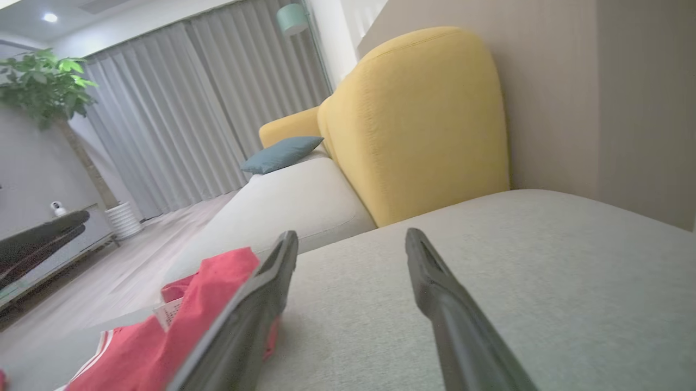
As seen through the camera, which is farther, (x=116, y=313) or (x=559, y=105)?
(x=116, y=313)

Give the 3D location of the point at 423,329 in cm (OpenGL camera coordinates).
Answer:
(6.7, -10.0, -23.8)

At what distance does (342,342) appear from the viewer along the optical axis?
24.8cm

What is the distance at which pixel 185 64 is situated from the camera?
10.644 feet

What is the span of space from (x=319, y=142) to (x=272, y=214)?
115.5cm

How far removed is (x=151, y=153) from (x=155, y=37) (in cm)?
140.5

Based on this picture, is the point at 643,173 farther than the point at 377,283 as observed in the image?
Yes

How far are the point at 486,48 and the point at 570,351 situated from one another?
547 mm

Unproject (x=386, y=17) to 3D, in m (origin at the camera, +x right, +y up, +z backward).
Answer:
(0.151, 0.800, -1.052)

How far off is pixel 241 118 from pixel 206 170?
859 millimetres

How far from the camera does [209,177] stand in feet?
12.132

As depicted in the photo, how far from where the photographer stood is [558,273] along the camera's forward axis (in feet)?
0.832

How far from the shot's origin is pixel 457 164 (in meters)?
0.560

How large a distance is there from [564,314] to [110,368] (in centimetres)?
39.9

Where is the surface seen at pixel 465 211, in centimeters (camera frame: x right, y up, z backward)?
(19.4, 0.9, -44.1)

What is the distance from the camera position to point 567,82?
41.8cm

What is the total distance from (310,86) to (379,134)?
3.422 metres

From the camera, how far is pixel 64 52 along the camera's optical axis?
297.6cm

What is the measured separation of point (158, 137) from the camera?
3457 mm

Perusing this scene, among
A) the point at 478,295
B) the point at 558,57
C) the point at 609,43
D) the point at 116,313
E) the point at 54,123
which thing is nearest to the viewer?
the point at 478,295

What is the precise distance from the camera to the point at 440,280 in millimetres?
83

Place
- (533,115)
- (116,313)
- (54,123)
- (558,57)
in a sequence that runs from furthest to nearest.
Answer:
(54,123)
(116,313)
(533,115)
(558,57)

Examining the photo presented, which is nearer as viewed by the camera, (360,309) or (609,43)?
(360,309)
